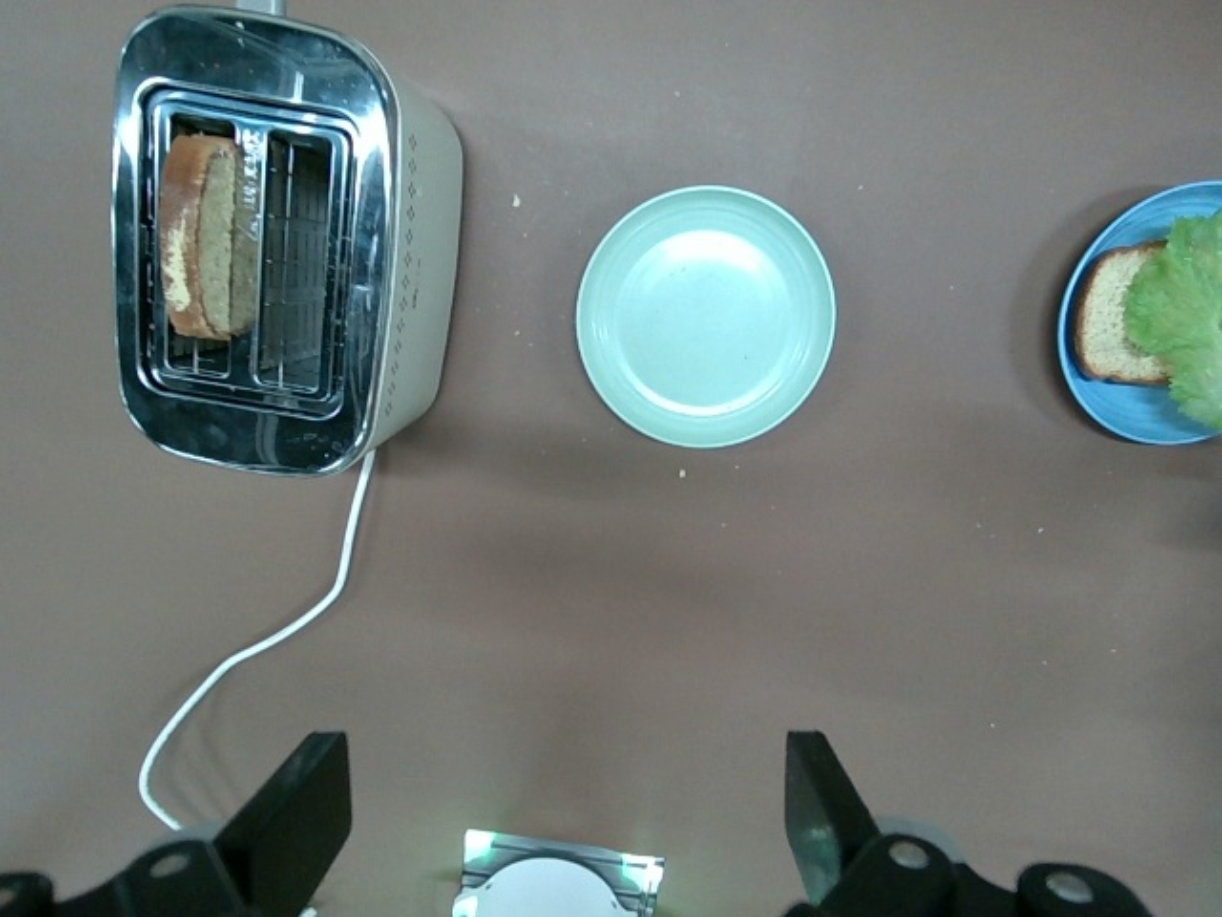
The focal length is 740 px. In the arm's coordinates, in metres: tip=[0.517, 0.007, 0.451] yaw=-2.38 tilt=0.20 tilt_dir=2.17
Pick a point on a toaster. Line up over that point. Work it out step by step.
Toaster: at (350, 170)
Going straight down, the gripper lands at: (621, 387)
Gap right in the picture ≈ -0.139 m
Gap up in the picture ≈ 0.150 m
Picture right, in the arm's axes = (cos(yaw), sin(yaw)) = (cos(-2.38), sin(-2.38)) = (-0.724, -0.690)
Picture up, in the arm's axes = (-sin(yaw), cos(yaw)) = (0.690, -0.724)
Move = gap right * picture right + gap up * picture up = -0.139 * (-0.724, -0.690) + 0.150 * (0.690, -0.724) = (0.204, -0.013) m
Goal = tip + move = (0.517, 0.007) + (0.204, -0.013) = (0.721, -0.006) m
Length of the move = sqrt(0.204^2 + (-0.013)^2) = 0.204 m
Lined up before moving (within 0.02 m)? 0.204 >= 0.02, so no
